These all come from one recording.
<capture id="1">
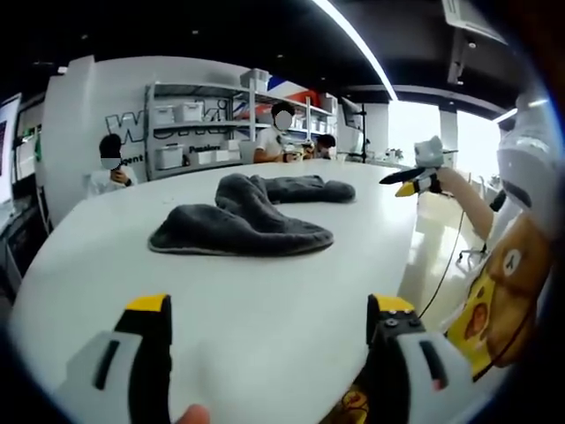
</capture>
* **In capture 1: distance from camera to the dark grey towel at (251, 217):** 30.9 centimeters
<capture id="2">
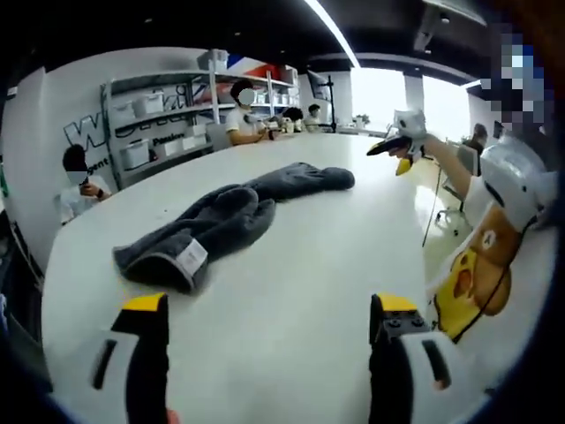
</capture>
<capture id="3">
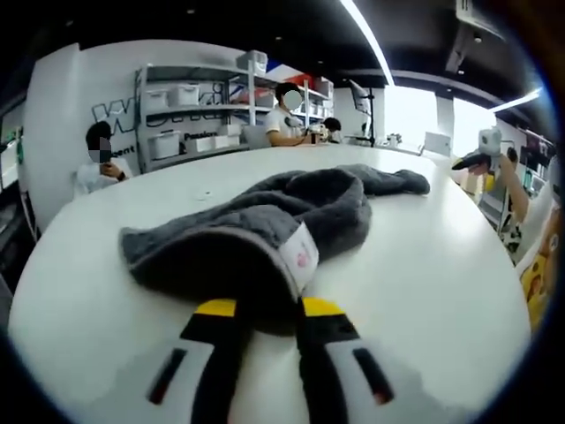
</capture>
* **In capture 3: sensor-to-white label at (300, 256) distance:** 10.9 centimeters
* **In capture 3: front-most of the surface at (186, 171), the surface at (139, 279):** the surface at (139, 279)
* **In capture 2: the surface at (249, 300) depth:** 21.3 centimeters
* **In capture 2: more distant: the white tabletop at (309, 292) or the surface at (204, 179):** the surface at (204, 179)
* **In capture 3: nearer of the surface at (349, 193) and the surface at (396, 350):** the surface at (396, 350)
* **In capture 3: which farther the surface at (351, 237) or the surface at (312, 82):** the surface at (312, 82)
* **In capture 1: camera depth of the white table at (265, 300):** 17.3 centimeters
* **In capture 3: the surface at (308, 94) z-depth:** 368.7 centimeters
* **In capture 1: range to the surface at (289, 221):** 32.2 centimeters
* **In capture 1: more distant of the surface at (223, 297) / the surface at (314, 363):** the surface at (223, 297)
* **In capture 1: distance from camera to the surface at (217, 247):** 25.4 centimeters
